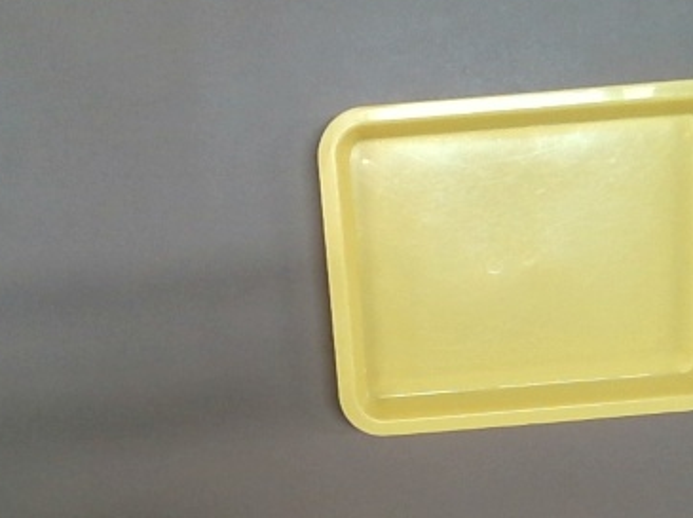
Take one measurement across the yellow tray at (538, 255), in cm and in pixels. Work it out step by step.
Real span ≈ 26.5 cm
Edge pixels: (530, 92), (557, 422)
Apparent span = √((557 - 530)² + (422 - 92)²) = 331 px
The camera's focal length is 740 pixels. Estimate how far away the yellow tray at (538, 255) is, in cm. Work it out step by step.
Depth = focal length · real span / apparent span = 740 · 26.5 / 331 = 59.2 cm
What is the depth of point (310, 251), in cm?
60.2
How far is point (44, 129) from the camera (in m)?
0.580
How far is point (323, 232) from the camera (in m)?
0.599
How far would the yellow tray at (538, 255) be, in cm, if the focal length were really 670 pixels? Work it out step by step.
Depth = focal length · real span / apparent span = 670 · 26.5 / 331 = 53.6 cm
